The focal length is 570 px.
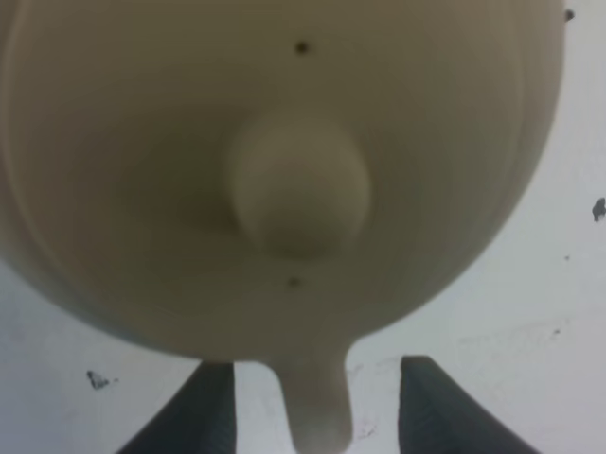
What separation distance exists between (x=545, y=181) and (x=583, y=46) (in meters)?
0.035

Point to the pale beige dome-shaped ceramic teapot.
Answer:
(283, 122)

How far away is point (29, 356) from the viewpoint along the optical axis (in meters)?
0.150

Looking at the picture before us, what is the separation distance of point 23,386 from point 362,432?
10.5 centimetres

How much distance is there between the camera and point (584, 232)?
16.4 cm

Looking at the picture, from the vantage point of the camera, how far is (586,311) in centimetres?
18.2

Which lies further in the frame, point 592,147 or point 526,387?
point 526,387

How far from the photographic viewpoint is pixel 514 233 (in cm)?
15.9

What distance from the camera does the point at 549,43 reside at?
5.19 inches

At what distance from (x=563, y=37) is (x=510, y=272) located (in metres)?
0.067

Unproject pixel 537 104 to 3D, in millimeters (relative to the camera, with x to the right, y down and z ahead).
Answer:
(56, -31, 142)

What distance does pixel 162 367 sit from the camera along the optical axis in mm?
161

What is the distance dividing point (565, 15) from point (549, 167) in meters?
0.038

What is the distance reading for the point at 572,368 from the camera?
0.197m

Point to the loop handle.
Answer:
(318, 406)

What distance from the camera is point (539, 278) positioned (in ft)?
0.559

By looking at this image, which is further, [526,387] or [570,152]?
[526,387]

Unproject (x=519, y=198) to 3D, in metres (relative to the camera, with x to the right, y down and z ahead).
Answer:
(0.056, -0.009, 0.154)
